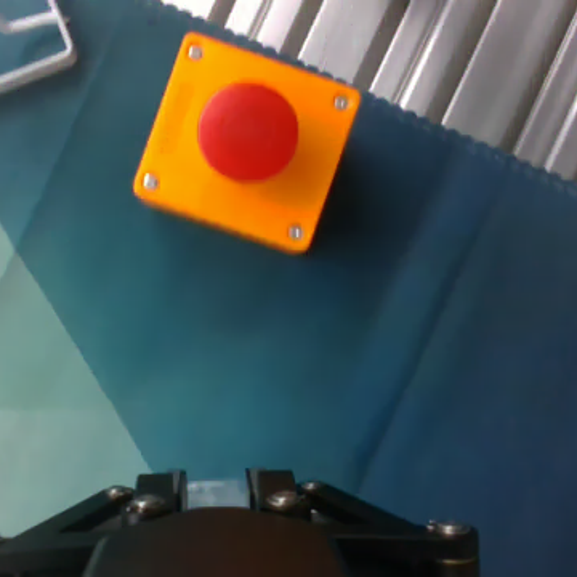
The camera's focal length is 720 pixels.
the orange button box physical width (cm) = 7.6
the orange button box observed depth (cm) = 27.8
